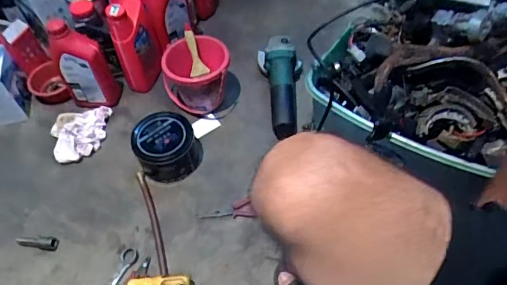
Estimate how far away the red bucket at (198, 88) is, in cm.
100.0
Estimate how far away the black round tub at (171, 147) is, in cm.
90.7
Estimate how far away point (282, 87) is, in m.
0.965
